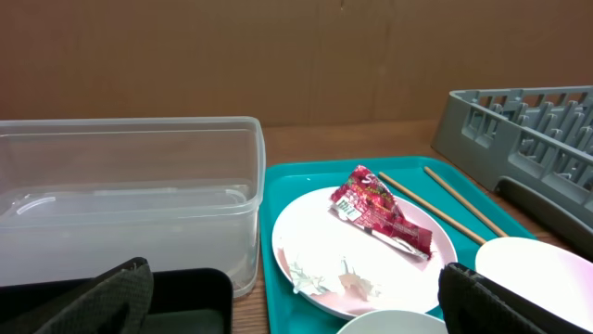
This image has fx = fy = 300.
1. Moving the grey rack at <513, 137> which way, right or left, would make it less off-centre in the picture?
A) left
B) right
A
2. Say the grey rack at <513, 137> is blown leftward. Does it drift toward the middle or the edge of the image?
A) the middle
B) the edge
A
